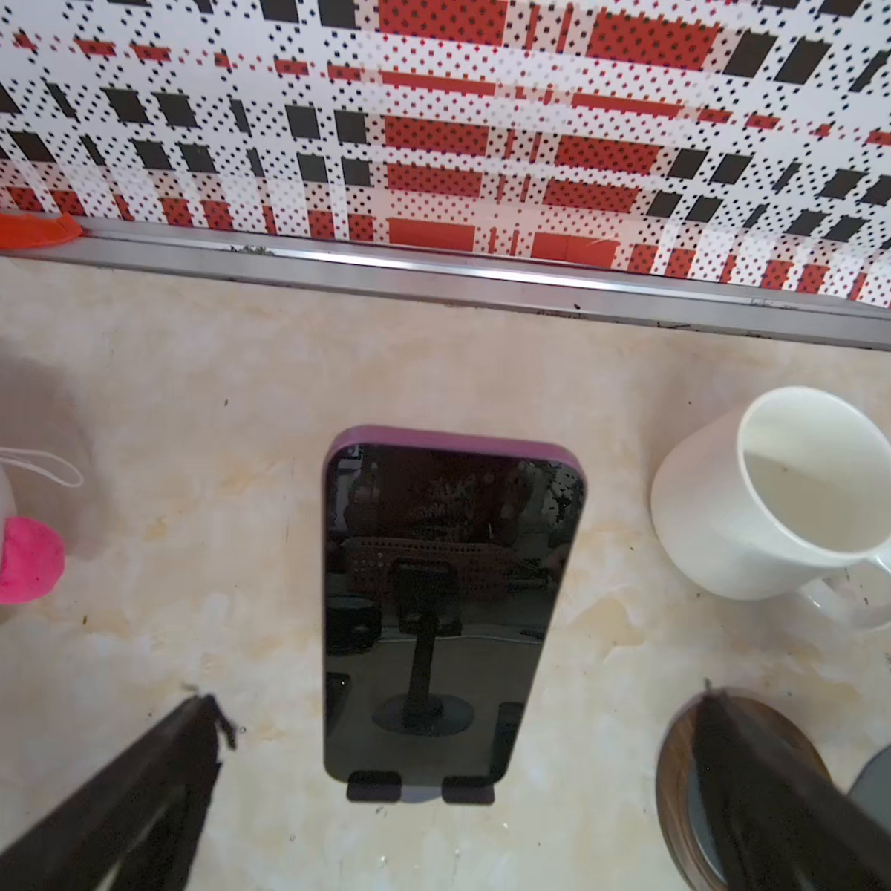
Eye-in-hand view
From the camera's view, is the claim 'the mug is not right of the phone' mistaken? Yes.
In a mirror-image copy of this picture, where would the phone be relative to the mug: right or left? Right.
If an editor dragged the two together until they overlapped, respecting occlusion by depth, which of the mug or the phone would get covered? The mug.
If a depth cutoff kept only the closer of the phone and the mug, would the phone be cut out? No.
